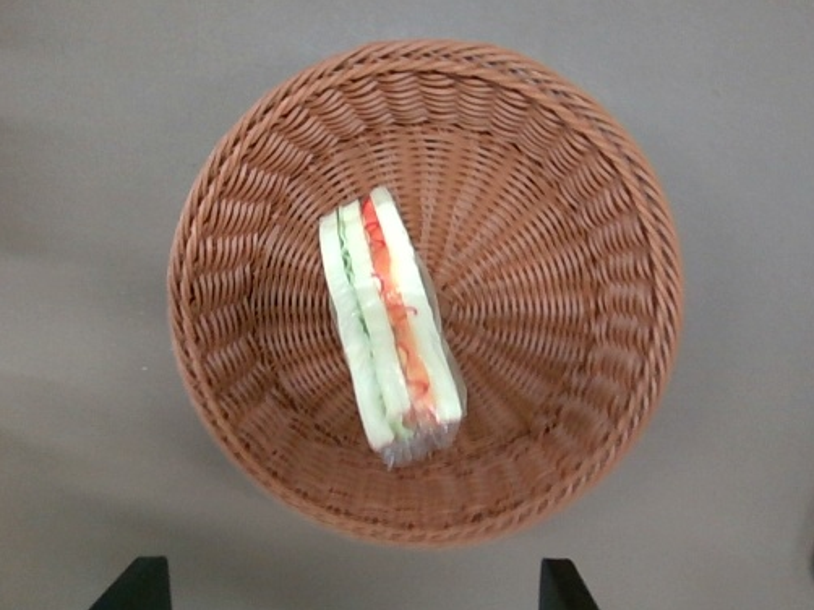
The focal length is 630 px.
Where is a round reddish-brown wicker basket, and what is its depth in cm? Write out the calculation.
Position in the image: (565, 227)
Edges: (169, 292), (681, 292)
Span in pixels = 681 - 169 = 512 px
Physical span ≈ 29.0 cm
Depth = focal length × physical span / span in pixels = 630 × 29.0 / 512 = 35.7 cm
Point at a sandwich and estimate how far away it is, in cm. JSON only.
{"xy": [386, 333], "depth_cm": 31.7}
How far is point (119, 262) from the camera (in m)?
0.408
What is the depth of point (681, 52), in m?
0.369
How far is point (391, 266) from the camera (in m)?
0.333
